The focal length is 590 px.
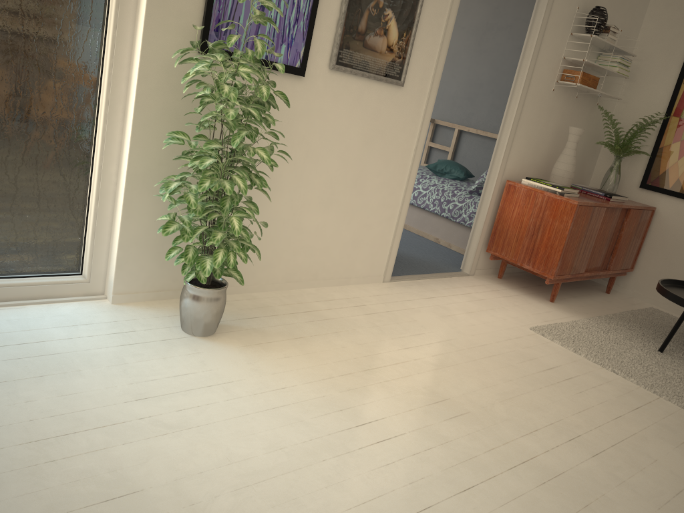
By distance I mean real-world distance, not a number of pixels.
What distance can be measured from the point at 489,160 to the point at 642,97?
1.46 meters

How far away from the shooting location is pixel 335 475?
5.82 ft

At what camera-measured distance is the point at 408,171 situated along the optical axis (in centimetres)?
350

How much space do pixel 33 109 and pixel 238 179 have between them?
0.83 meters

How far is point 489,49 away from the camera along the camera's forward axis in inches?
224

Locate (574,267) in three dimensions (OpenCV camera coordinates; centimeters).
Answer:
(158, 10, 403)

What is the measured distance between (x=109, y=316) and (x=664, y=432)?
7.84 ft

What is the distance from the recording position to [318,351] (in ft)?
8.42

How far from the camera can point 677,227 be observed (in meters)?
4.50

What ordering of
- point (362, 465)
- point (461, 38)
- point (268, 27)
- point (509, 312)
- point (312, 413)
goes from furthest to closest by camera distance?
point (461, 38)
point (509, 312)
point (268, 27)
point (312, 413)
point (362, 465)

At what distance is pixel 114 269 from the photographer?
2.54 meters

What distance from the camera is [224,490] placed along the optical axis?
63.4 inches

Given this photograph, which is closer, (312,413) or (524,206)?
(312,413)

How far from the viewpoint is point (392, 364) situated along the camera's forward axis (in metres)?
2.60

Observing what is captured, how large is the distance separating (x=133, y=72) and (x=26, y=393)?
4.15 feet

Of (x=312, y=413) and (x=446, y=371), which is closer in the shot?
(x=312, y=413)

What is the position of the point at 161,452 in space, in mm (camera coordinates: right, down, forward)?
(-519, 577, 1707)

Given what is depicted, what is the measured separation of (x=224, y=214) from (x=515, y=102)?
2496mm

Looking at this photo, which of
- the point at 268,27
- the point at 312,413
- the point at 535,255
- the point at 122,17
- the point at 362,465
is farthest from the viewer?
the point at 535,255

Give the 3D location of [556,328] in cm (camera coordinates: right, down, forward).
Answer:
(127, 45, 353)

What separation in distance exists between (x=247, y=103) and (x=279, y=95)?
13 cm

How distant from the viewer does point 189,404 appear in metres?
1.97

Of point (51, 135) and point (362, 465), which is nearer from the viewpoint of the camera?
point (362, 465)
